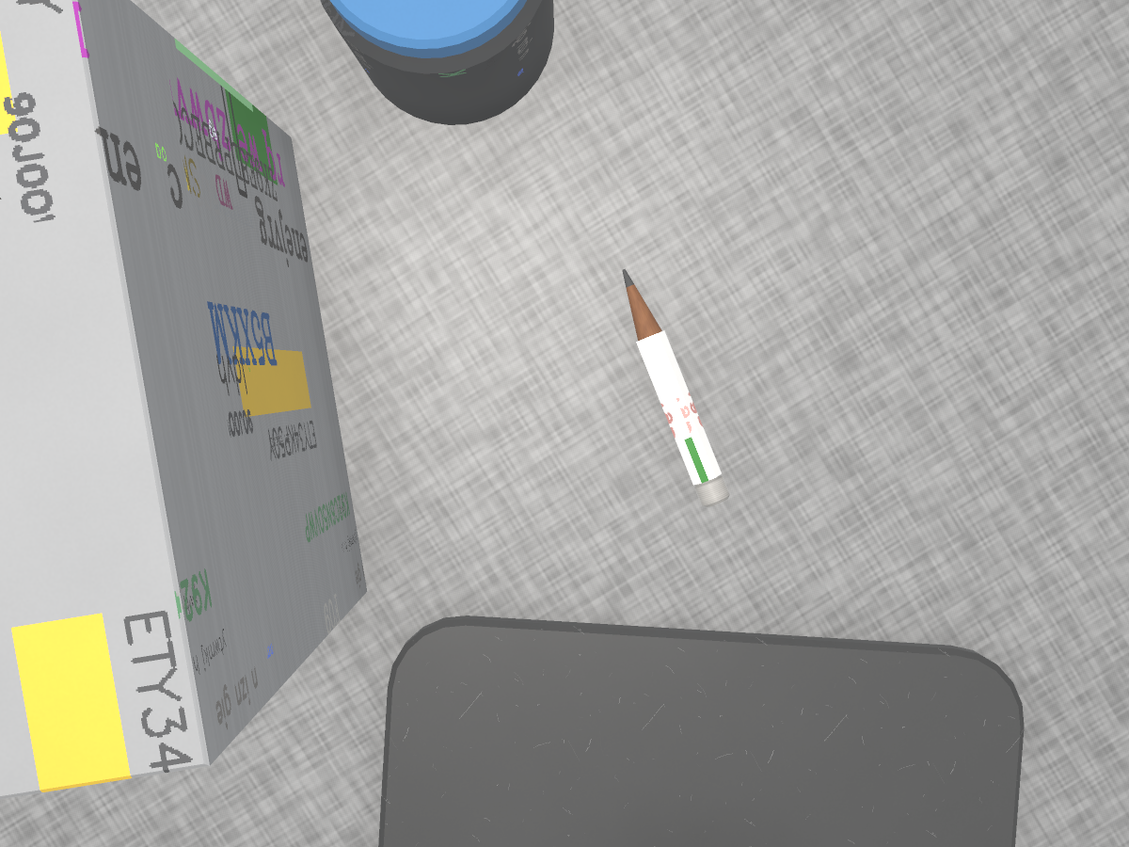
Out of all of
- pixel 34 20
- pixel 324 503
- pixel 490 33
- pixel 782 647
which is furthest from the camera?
pixel 782 647

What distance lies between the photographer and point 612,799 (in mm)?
470

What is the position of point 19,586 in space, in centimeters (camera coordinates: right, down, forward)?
(-10.5, 3.2, 26.4)

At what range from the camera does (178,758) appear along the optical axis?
10.43 inches

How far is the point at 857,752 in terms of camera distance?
470mm

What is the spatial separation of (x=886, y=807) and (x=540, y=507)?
0.16 m

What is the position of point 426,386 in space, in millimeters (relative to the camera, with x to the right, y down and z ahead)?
(-48, -13, 475)

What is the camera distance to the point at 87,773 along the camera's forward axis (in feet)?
0.87

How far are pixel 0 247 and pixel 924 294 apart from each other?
315mm

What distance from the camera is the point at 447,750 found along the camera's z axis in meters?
0.47

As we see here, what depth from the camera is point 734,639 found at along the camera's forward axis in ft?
1.54

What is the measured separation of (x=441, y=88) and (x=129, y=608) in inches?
7.96

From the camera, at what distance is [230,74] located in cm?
47.1

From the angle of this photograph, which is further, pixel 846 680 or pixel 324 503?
pixel 846 680

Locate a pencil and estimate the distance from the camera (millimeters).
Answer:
(676, 402), 465 millimeters

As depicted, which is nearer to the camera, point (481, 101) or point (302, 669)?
point (481, 101)

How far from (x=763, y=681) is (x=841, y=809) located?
52mm

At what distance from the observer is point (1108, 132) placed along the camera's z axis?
18.57 inches
